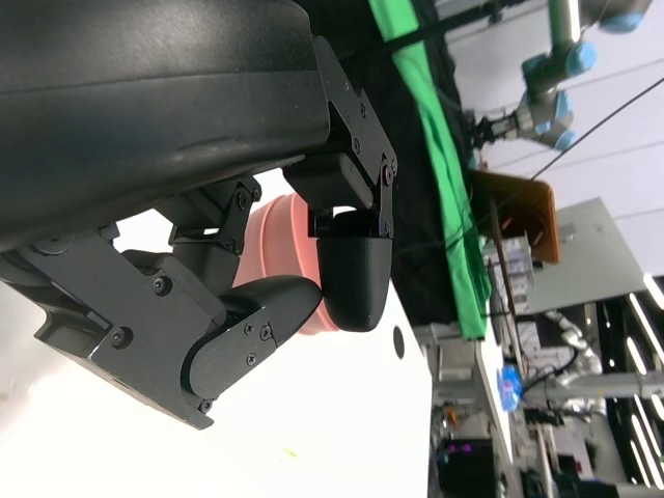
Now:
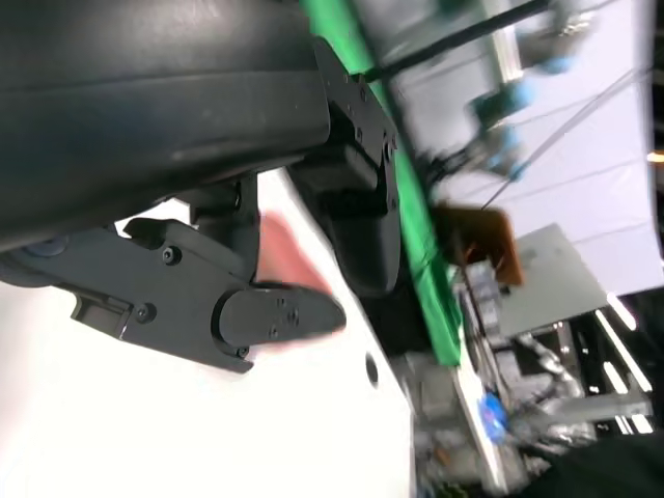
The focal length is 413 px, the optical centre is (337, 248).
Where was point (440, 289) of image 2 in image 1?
[472, 263]
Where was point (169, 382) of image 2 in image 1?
hidden
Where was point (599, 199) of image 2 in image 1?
[650, 175]
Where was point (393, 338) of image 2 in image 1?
[419, 307]
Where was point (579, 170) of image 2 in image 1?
[633, 142]
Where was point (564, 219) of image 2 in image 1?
[609, 193]
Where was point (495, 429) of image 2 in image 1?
[513, 401]
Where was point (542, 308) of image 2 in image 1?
[574, 286]
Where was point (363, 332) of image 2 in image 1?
[392, 304]
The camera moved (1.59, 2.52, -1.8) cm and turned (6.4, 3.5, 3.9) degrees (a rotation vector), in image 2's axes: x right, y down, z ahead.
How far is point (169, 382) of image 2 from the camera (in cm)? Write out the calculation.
Same point in image 1: hidden, so can't triangulate
Estimated depth ≈ 29.9 cm
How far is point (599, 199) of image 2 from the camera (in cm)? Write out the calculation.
Same point in image 1: (650, 175)
Lens distortion: small
Without the rotation = (650, 175) rotated by (-6.4, -3.5, -3.9) degrees = (604, 205)
Parallax in y = 205 - 199 = 6 px, too small to triangulate
Estimated depth ≈ 191.6 cm
